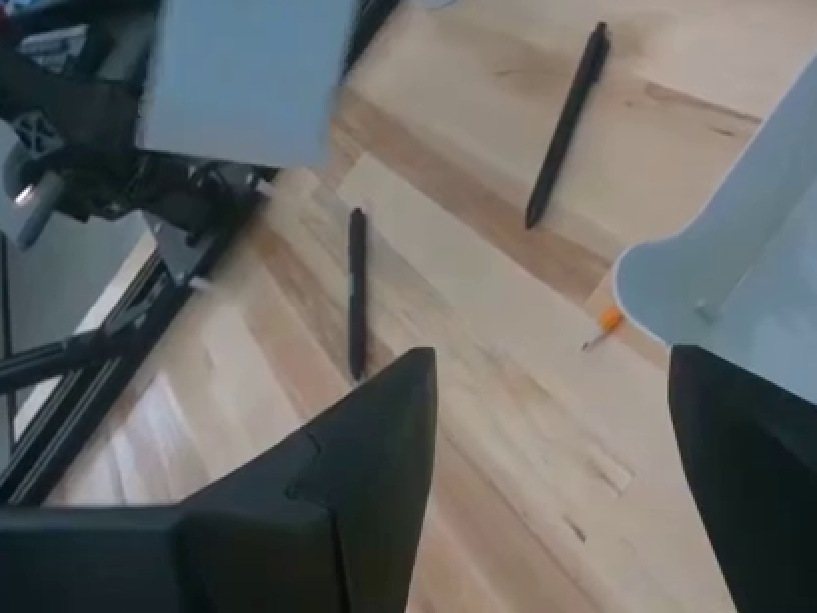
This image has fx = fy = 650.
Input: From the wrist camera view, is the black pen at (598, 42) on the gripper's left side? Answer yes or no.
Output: no
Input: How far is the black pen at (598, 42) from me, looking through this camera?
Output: approx. 41.0 cm
